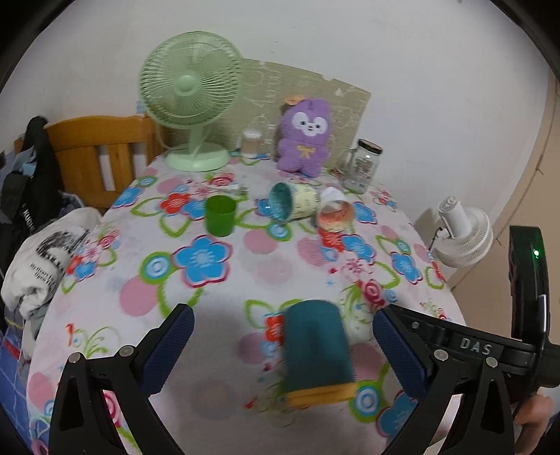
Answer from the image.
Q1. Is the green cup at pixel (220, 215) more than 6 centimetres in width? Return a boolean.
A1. False

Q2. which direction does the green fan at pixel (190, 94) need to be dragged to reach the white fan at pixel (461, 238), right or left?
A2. Right

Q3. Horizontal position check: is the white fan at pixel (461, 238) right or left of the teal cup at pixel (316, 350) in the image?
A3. Right

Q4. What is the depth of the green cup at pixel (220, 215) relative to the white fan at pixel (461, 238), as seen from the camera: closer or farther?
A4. Closer

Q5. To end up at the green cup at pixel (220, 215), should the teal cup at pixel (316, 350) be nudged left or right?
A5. Left

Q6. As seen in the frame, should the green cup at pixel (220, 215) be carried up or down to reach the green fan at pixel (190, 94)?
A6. Up

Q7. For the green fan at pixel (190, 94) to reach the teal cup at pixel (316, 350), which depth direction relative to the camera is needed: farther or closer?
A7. Closer

